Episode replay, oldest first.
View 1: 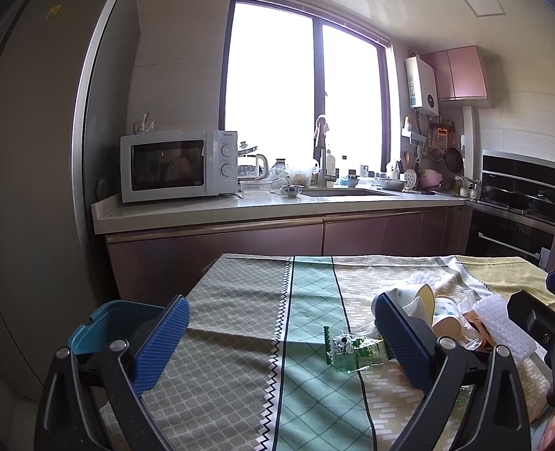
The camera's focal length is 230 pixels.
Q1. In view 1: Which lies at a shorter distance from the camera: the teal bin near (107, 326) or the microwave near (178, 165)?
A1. The teal bin

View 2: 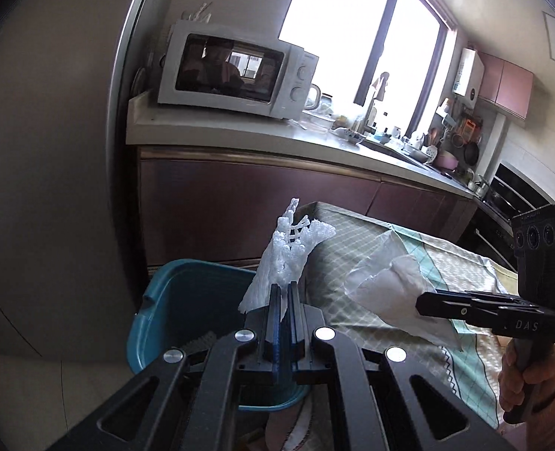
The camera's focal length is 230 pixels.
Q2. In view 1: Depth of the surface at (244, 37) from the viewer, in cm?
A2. 110.4 centimetres

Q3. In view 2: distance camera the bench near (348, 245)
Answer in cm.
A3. 33.9 centimetres

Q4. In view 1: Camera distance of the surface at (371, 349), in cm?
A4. 20.3 centimetres

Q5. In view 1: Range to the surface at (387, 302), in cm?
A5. 9.3 centimetres

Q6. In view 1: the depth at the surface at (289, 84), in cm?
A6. 130.4 centimetres

